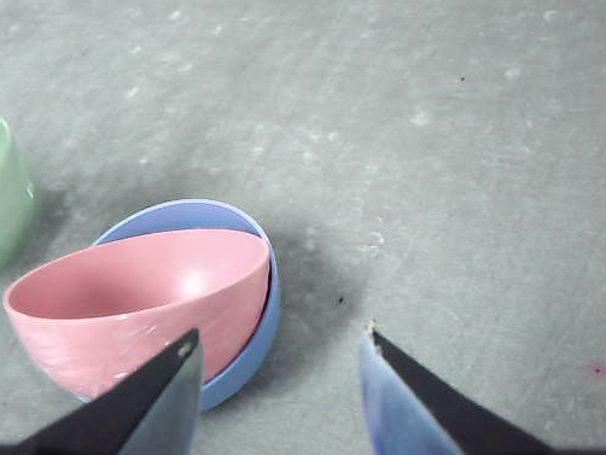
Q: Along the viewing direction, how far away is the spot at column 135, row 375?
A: Approximately 10.0 cm.
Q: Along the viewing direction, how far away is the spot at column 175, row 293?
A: Approximately 36.8 cm.
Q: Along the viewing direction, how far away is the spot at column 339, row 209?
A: Approximately 43.4 cm.
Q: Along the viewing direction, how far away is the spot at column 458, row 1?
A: Approximately 56.3 cm.
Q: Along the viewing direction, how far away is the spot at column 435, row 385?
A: Approximately 10.1 cm.
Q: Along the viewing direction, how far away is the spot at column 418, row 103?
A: Approximately 48.7 cm.
